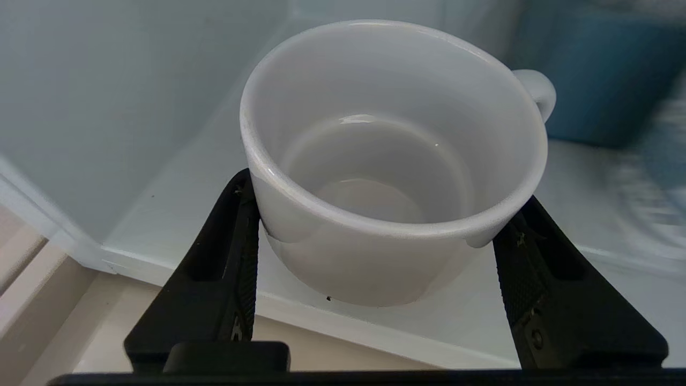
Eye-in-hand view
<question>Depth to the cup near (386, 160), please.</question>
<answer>13.2 centimeters.</answer>
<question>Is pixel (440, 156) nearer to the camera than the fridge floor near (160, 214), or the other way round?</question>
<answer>Pixel (440, 156).</answer>
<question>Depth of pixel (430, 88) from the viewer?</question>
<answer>11.5 centimeters.</answer>
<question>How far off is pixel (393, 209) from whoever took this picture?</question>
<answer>13.1 centimeters.</answer>
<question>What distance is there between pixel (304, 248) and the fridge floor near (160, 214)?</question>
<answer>12.6 centimeters.</answer>
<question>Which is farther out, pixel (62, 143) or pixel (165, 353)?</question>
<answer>Pixel (62, 143).</answer>
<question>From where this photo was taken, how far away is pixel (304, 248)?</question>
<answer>8.6 centimeters.</answer>
